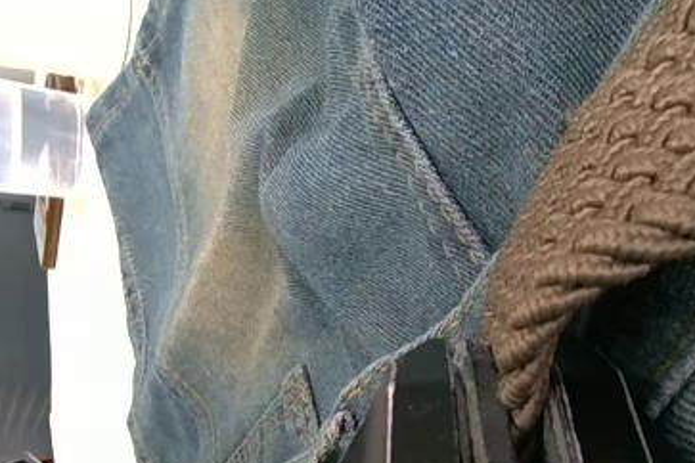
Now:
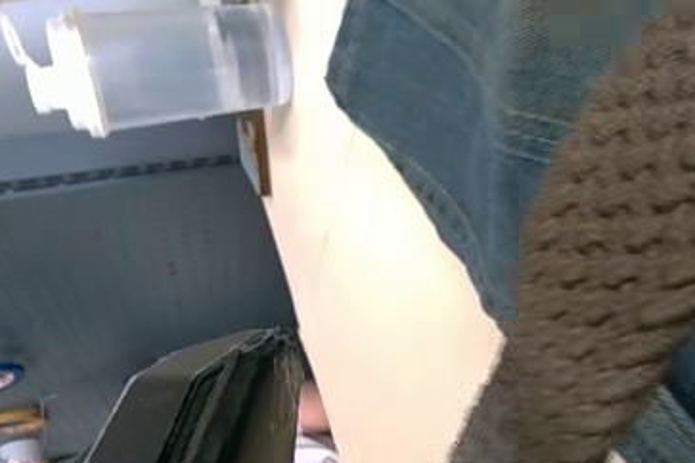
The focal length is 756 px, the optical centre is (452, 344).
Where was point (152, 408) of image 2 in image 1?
on the gripper
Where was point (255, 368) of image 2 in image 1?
on the gripper
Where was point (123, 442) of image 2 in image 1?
on the gripper
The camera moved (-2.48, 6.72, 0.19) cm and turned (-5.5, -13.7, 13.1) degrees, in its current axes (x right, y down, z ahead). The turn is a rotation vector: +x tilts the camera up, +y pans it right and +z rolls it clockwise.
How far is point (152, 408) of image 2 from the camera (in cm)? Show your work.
Match in image 1: it moves with the camera, so can't triangulate
Depth ≈ 6.9 cm
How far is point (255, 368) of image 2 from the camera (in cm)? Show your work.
Match in image 1: it moves with the camera, so can't triangulate
Depth ≈ 7.8 cm
